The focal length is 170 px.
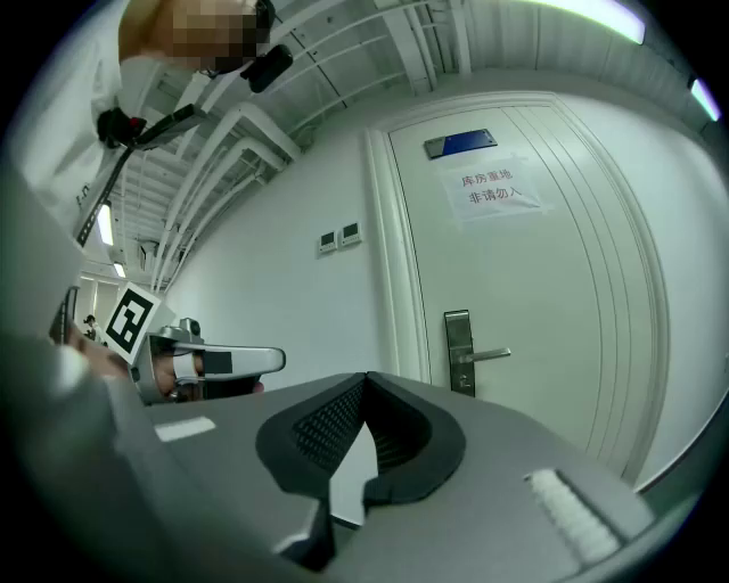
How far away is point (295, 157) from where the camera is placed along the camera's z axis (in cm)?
93.4

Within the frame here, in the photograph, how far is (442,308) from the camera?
48.4 cm

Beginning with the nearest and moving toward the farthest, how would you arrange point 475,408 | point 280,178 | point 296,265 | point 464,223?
1. point 475,408
2. point 464,223
3. point 296,265
4. point 280,178

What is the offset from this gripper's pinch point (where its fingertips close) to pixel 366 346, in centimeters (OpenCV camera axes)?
(0.4, 14.2, 46.3)

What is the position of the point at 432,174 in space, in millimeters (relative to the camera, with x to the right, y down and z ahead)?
(241, -425, 545)

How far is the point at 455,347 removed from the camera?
445 mm

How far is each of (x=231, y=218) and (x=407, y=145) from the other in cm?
164.5

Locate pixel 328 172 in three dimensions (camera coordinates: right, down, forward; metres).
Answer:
(-0.200, -0.611, 0.786)

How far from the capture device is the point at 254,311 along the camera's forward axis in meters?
0.899

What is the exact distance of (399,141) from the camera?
2.056 feet

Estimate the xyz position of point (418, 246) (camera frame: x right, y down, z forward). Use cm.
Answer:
(16.8, -14.1, 54.0)

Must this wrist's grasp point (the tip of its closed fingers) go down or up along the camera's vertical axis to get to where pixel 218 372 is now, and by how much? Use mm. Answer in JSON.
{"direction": "down", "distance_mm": 20}

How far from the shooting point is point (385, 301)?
0.561 meters

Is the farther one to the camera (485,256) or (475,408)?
(485,256)

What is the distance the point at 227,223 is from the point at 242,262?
0.754 m

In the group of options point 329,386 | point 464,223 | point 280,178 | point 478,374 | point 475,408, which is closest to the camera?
point 475,408

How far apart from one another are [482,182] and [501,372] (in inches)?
23.64

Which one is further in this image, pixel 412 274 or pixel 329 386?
pixel 412 274

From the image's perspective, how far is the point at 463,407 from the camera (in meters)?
0.060

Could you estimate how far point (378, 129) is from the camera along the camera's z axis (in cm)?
67.0

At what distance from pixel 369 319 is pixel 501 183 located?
648 millimetres

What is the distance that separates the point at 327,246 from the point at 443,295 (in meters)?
0.489

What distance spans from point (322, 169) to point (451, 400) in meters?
1.068

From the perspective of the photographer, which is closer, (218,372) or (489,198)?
(218,372)

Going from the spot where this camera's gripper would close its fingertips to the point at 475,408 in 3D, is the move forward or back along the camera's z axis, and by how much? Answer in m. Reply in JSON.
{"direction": "back", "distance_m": 0.049}

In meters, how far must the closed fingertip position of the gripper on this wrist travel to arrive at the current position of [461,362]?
0.454

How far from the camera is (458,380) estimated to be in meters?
0.427
